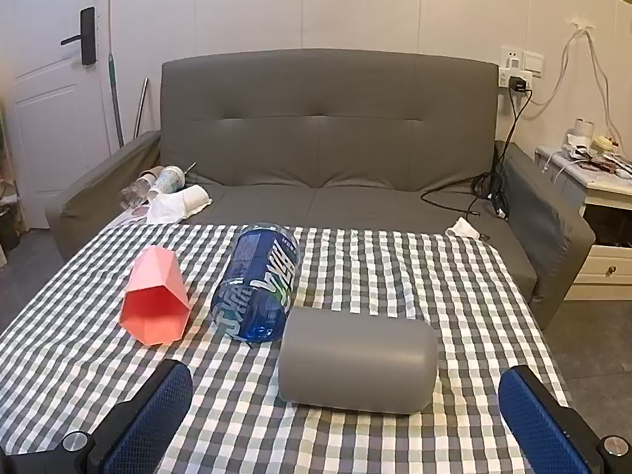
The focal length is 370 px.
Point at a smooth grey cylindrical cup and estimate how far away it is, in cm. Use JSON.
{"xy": [339, 359], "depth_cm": 22.7}
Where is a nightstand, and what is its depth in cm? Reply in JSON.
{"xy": [611, 203], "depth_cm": 93.0}
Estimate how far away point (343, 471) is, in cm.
21.4
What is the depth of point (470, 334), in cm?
33.0
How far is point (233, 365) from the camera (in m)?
0.29
